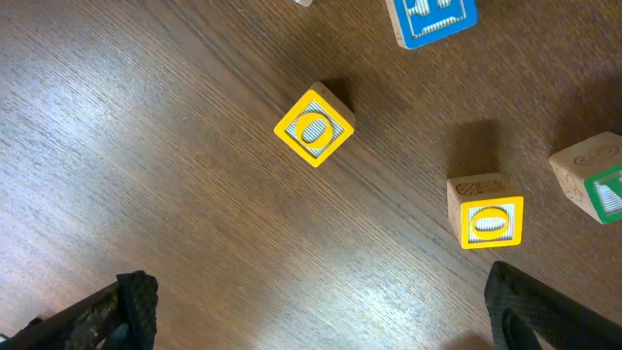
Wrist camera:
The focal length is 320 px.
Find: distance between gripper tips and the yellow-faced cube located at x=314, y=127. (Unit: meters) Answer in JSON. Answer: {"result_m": 0.086}
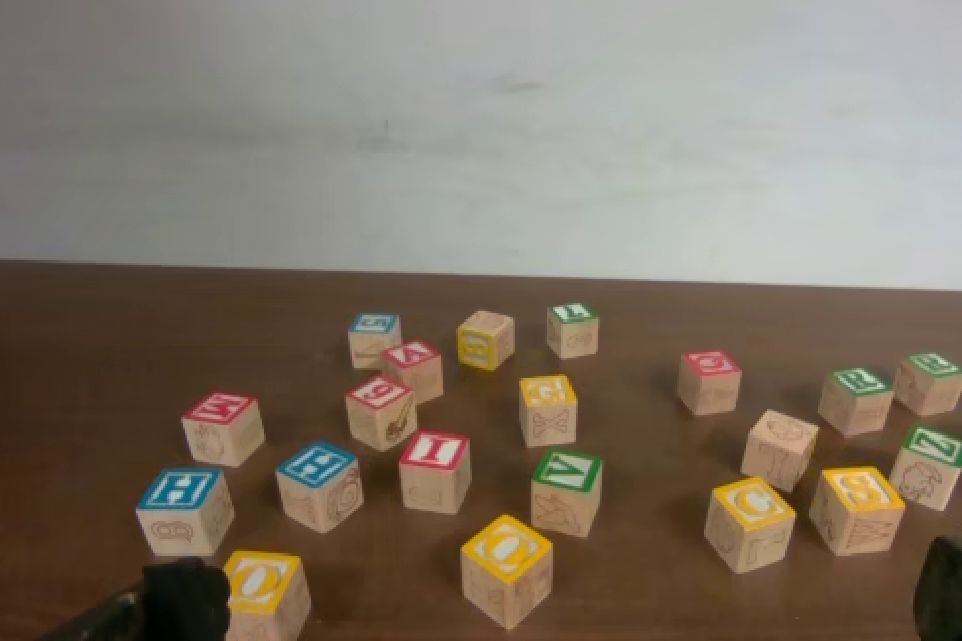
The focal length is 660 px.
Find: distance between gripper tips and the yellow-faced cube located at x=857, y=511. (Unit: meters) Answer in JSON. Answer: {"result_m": 0.274}
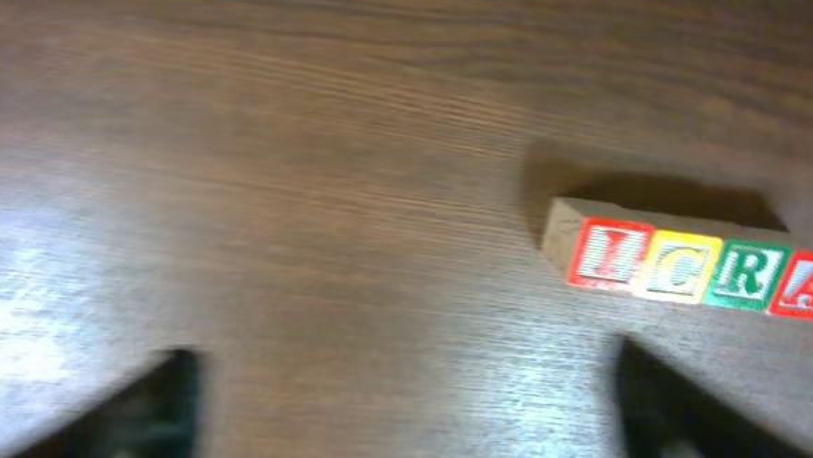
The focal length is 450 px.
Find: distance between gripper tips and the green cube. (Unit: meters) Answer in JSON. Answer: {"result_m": 0.176}
